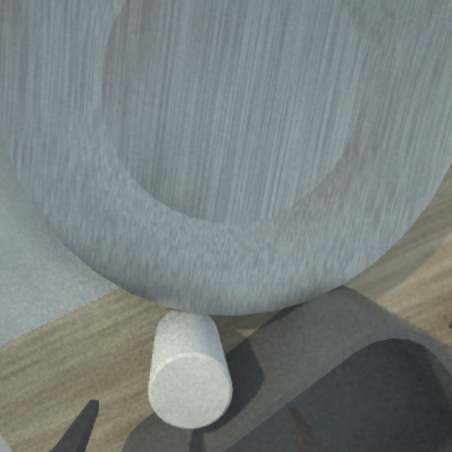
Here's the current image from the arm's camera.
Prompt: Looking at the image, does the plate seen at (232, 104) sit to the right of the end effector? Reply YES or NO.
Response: YES

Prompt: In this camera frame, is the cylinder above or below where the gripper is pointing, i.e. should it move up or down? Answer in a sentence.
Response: Go up to aim at the cylinder.

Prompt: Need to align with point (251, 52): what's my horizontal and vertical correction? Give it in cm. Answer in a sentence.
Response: The offset is 2.9 centimeters to the right and 15.4 centimeters up.

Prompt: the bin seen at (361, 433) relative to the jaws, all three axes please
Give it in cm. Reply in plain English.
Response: 10.8 centimeters to the right, 6.5 centimeters down and 7.5 centimeters forward to reach the bin.

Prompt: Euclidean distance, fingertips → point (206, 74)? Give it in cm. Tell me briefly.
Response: 16.3 centimeters.

